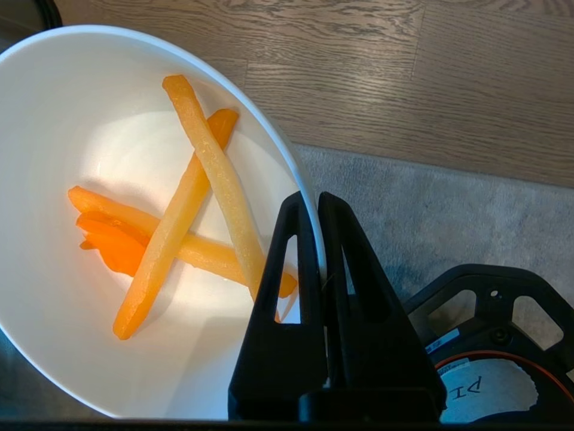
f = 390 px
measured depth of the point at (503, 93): 66.3 centimeters
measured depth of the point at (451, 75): 67.1 centimeters
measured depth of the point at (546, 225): 68.9 centimeters
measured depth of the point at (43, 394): 94.8 centimeters
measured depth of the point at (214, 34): 72.6 centimeters
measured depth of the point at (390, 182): 72.0 centimeters
